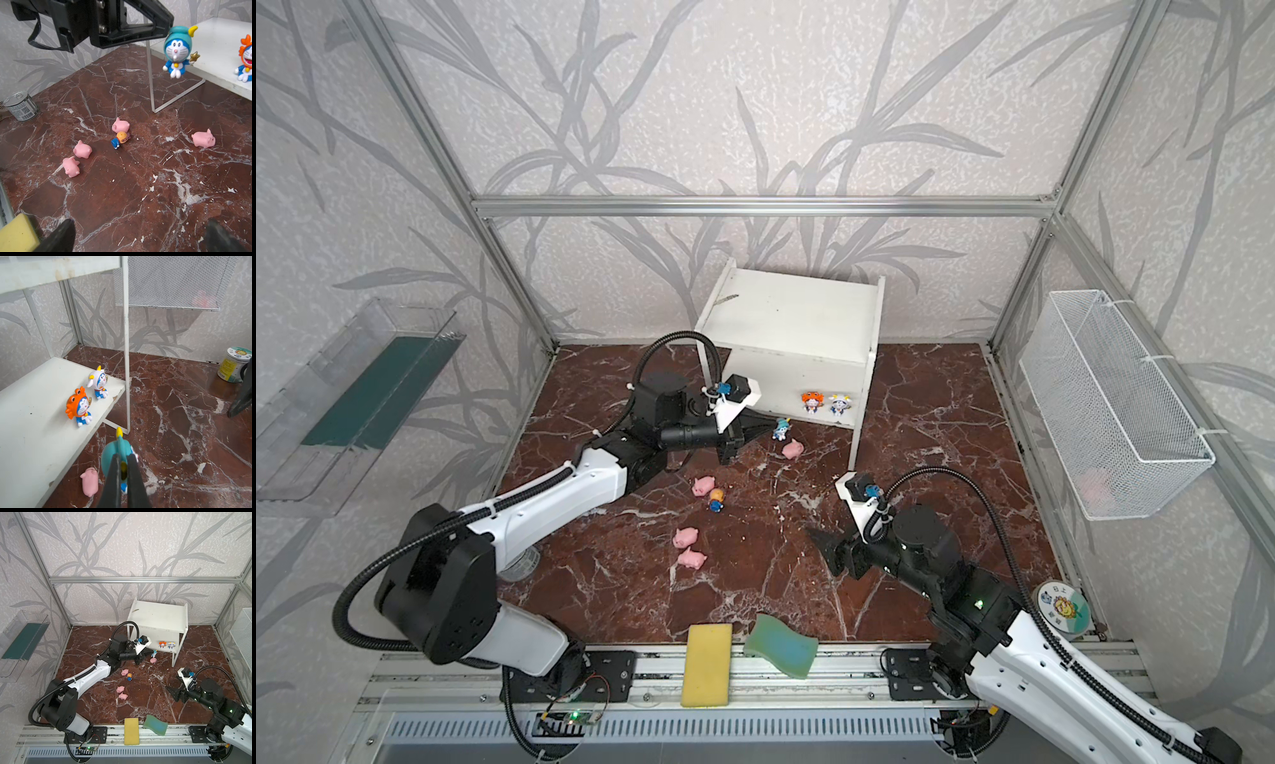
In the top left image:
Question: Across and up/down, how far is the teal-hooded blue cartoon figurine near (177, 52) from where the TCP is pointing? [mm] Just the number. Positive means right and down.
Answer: [+42, -89]

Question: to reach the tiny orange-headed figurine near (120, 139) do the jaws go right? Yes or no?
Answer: no

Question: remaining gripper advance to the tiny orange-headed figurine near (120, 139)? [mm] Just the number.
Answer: 268

